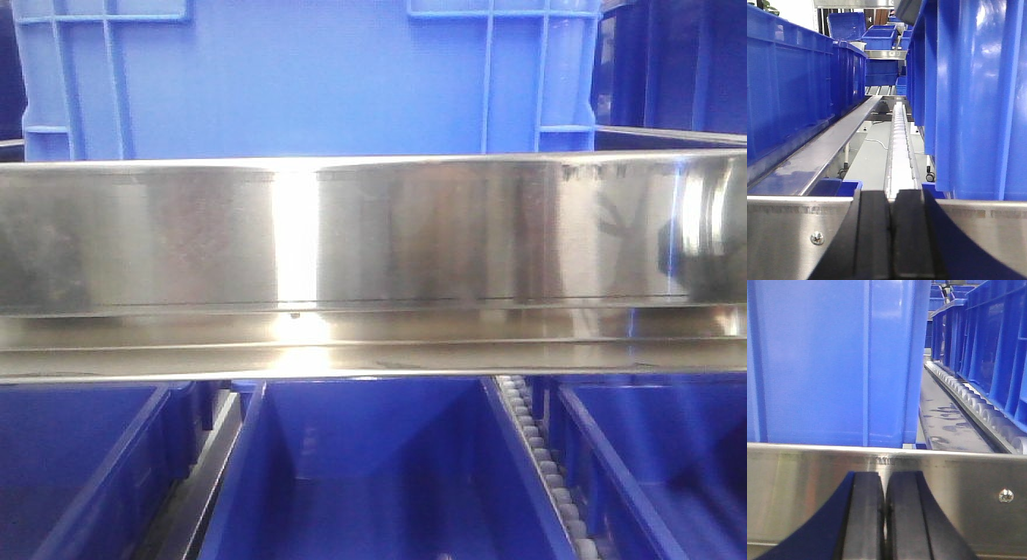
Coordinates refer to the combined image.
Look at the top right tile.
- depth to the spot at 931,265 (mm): 72
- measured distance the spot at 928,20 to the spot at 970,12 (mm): 152
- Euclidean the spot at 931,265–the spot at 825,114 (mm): 496
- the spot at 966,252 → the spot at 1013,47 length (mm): 139
